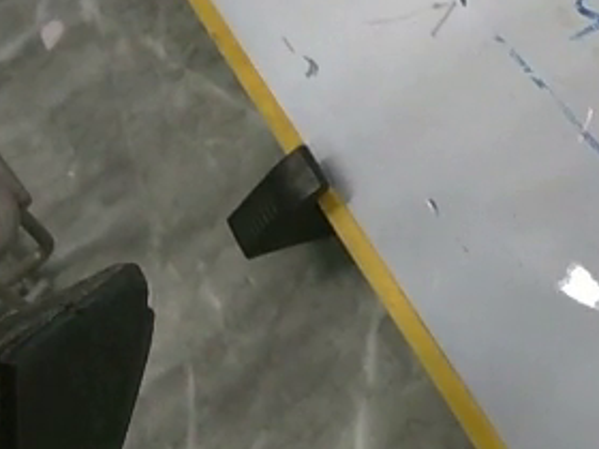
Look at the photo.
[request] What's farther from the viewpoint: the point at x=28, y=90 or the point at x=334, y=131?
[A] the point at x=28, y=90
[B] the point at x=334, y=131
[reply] [A] the point at x=28, y=90
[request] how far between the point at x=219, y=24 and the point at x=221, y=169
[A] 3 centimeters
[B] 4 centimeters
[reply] [B] 4 centimeters
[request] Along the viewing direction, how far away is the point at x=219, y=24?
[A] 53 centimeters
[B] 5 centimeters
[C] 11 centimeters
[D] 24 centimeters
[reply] [D] 24 centimeters
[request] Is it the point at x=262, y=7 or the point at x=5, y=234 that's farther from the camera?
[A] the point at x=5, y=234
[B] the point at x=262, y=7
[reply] [B] the point at x=262, y=7
